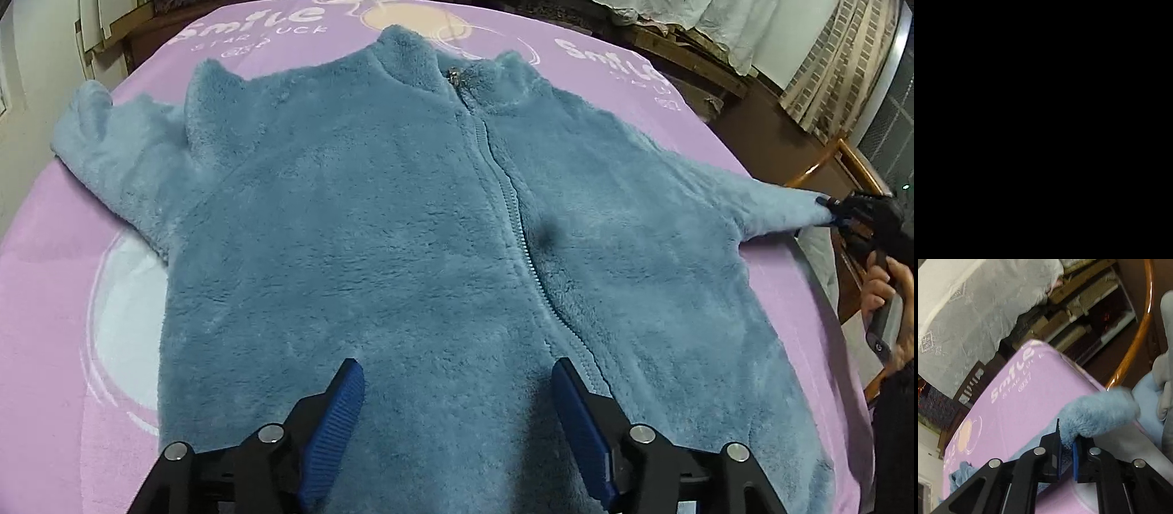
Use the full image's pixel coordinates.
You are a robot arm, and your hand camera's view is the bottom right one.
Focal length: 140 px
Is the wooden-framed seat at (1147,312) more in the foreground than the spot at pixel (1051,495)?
No.
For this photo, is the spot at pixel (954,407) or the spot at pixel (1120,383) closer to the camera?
The spot at pixel (1120,383).
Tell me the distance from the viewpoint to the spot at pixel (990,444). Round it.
14 inches.
